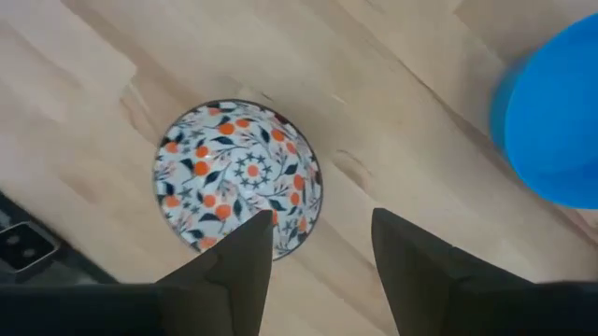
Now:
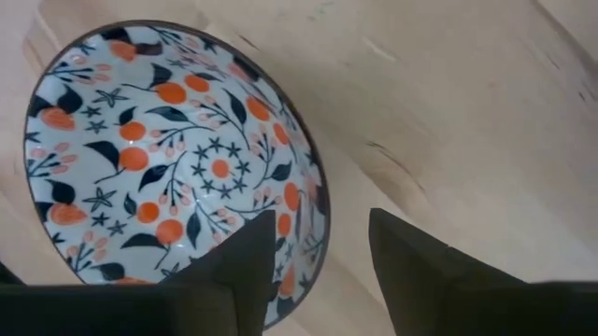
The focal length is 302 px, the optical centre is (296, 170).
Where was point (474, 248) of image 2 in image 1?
[403, 206]
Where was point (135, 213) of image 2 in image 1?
[202, 201]
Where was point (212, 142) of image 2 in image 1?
[247, 155]
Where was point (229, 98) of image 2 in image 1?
[260, 130]
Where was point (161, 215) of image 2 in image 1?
[216, 202]
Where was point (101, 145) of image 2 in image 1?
[186, 161]
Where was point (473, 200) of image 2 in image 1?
[399, 178]
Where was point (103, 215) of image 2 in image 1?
[187, 202]
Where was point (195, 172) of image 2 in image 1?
[237, 174]
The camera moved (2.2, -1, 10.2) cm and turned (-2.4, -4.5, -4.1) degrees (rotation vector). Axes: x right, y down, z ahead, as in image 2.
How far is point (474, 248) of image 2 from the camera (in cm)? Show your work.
Same point in image 1: (403, 206)
Lens distortion: small
Corrected for the turn = (403, 206) rotated by (2.4, 4.5, 4.1) degrees = (427, 203)
Parallax in x = 427 − 474 = -47 px
Pixels from centre = 427 − 296 = 131 px
Depth = (focal length × move right − pixels from centre × move ahead) / parallax = (302 × 2.2 − 131 × 10.2) / (-47) = (664.4 − 1336.2) / (-47) = -671.8 / (-47) = 14.3 cm
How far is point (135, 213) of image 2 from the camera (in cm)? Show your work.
Same point in image 1: (202, 201)
Lens distortion: small
Corrected for the turn = (202, 201) rotated by (2.4, 4.5, 4.1) degrees = (226, 182)
Parallax in x = 226 − 135 = 91 px
Pixels from centre = 226 − 296 = -70 px
Depth = (focal length × move right − pixels from centre × move ahead) / parallax = (302 × 2.2 − (-70) × 10.2) / 91 = (664.4 − (-714)) / 91 = 1378.4 / 91 = 15.1 cm
